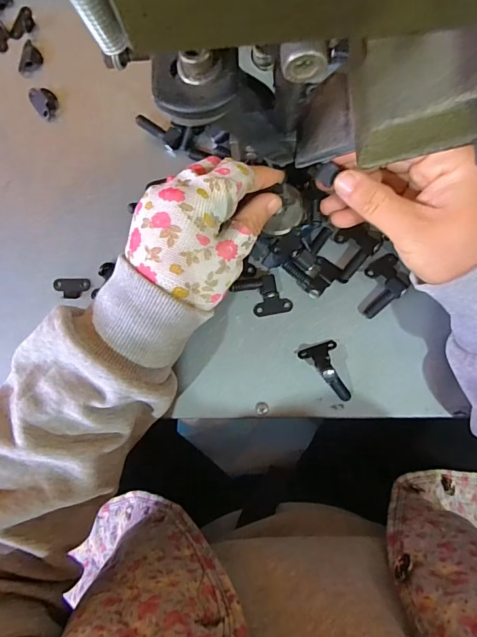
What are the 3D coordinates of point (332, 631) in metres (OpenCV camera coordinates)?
(0.051, 0.169, 0.226)

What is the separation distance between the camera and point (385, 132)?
0.467ft

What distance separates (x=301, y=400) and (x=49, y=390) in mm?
174

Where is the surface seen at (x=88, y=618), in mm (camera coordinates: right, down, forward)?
(-82, 165, 228)

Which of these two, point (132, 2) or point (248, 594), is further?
point (248, 594)

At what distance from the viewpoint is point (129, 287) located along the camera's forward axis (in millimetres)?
239

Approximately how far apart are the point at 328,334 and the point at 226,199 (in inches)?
5.32

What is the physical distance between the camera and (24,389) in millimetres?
244

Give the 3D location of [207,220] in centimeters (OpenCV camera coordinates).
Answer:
(-1.8, -5.5, 23.1)

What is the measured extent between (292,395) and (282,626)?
0.463ft

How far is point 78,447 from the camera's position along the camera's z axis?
0.242 m

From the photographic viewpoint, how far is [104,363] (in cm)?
23.1

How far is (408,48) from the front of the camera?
0.435ft

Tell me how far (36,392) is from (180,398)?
107mm

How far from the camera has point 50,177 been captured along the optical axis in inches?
12.97

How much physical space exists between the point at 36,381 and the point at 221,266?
0.424 feet

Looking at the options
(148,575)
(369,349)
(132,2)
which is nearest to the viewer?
(132,2)

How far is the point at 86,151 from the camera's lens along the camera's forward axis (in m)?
0.328

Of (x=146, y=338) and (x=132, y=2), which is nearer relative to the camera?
(x=132, y=2)

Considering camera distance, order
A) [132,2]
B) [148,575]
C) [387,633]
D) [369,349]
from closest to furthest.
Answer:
[132,2] < [387,633] < [148,575] < [369,349]

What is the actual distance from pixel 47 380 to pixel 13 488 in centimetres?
6.4

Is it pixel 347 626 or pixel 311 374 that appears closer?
pixel 347 626

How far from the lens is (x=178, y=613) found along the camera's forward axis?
230 mm
